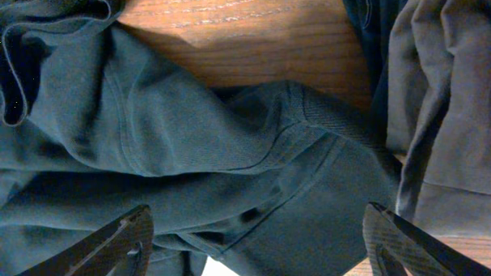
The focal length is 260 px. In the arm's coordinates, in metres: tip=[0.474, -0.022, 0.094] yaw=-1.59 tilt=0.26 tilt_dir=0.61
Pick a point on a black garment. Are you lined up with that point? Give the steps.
Black garment: pixel (257, 167)
Where the gripper would land: (275, 155)
Offset right in the picture ~ -0.012 m
Offset up in the picture ~ -0.008 m
Picture right, in the arm's axes = (cos(yaw), sin(yaw)) = (cos(-1.59), sin(-1.59)) = (-0.019, -1.000)
Picture up, in the arm's axes = (-sin(yaw), cos(yaw)) = (1.000, -0.019)
Move = offset right * picture right + offset up * picture up = -0.012 * (-0.019, -1.000) + (-0.008) * (1.000, -0.019) = (-0.008, 0.012) m
Target = tip + move = (0.474, -0.022) + (-0.008, 0.012) = (0.466, -0.010) m
Distance to move = sqrt((-0.008)**2 + 0.012**2) = 0.014 m
Lined up (within 0.02 m)? 0.014 < 0.02, so yes
